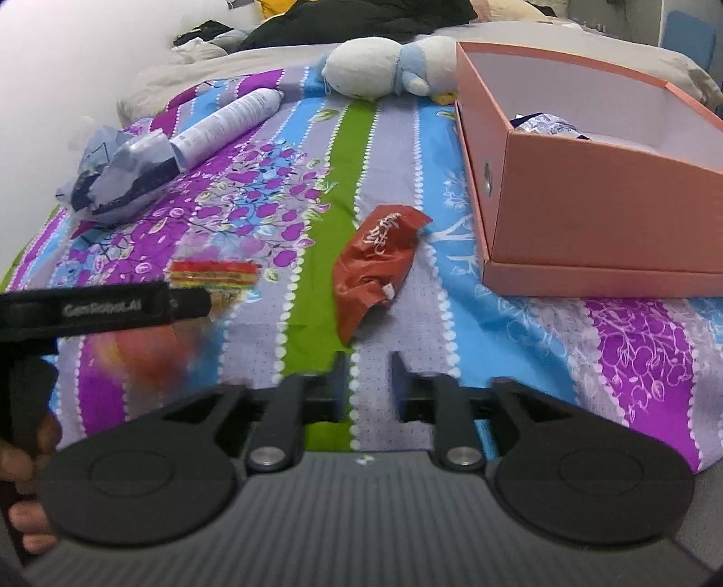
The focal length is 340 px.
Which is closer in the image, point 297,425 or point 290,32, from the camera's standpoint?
point 297,425

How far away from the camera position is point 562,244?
0.177m

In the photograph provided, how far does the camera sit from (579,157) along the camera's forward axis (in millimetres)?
135

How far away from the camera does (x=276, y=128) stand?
46.3cm

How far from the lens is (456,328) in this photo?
8.11 inches

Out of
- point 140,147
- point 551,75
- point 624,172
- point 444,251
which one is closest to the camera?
point 624,172

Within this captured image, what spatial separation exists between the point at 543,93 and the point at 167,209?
50.0 centimetres

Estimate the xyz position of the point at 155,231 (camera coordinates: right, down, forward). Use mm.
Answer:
(-229, -51, 310)

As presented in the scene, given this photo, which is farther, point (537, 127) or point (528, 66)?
point (528, 66)

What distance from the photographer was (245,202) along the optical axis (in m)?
0.337

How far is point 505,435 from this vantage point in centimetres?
6.8

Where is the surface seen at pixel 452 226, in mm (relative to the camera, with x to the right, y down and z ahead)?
(72, -44, 277)

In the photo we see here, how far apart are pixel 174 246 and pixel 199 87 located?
49.6 cm

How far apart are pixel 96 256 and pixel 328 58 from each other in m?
0.437

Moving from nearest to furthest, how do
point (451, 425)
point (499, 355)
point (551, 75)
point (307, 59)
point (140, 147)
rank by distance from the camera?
point (451, 425) → point (499, 355) → point (140, 147) → point (551, 75) → point (307, 59)

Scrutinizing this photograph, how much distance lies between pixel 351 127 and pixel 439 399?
0.418m

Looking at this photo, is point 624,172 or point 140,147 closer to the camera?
point 624,172

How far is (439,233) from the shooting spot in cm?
27.3

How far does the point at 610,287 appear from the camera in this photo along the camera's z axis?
7.55 inches

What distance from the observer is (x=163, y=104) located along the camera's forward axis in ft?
1.971

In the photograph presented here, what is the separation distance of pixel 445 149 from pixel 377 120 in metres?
0.133

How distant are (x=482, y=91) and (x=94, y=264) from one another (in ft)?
1.393

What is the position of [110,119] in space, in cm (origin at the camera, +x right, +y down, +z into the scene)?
(-112.1, -69.8, 102.4)
